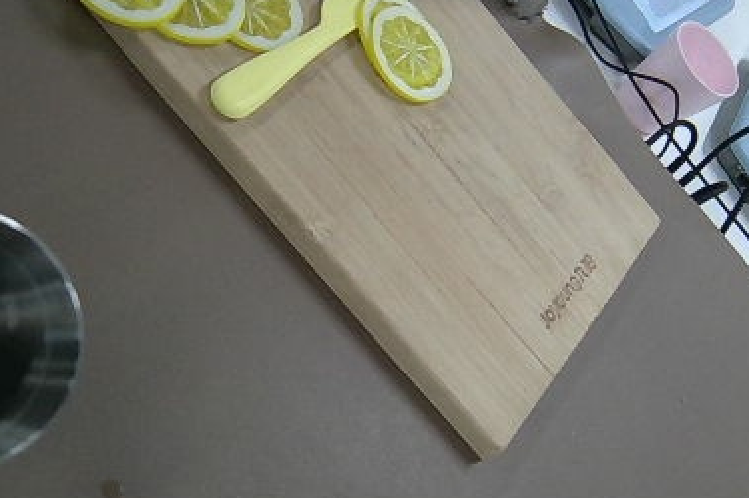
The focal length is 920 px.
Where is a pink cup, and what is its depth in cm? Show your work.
Position in the image: (692, 58)
Edges: (654, 50), (696, 110)
Size in pixels = √((696 - 654)² + (110 - 50)²) = 73 px
Actual size ≈ 6.5 cm
Distance from the camera = focal length × actual size / size in pixels = 920 × 6.5 / 73 = 81.9 cm
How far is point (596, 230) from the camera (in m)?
0.564
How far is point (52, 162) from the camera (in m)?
0.404
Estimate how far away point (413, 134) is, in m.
0.508
